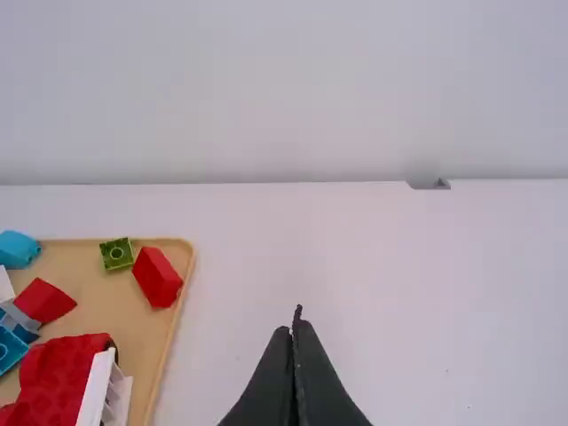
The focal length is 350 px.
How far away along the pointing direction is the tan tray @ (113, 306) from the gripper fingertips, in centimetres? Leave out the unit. 19.6
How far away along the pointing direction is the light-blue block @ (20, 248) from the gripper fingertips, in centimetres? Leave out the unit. 25.7
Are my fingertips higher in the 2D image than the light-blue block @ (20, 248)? no
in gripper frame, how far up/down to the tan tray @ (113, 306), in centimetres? 15.7 down
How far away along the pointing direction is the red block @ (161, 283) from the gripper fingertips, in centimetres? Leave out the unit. 19.8
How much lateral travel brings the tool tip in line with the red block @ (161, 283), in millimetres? 125 to the left
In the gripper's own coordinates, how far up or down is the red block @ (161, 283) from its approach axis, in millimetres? 130 down
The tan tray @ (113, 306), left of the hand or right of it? left
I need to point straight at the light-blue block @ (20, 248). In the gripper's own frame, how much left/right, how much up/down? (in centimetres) 30.2 to the left, 12.8 down
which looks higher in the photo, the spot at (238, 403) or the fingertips the fingertips
